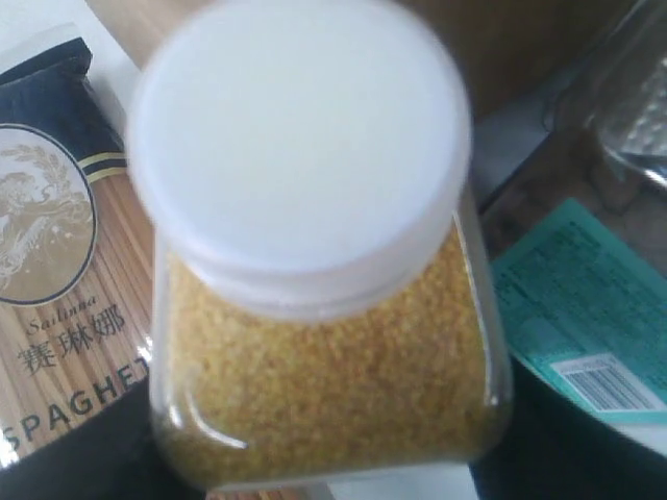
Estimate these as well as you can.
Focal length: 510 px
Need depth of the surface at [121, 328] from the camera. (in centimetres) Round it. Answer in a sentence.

By my estimate, the surface at [121, 328] is 17 centimeters from the camera.

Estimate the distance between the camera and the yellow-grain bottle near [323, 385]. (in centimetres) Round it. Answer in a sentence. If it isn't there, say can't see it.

The camera's distance to the yellow-grain bottle near [323, 385] comes out to 7 centimeters.

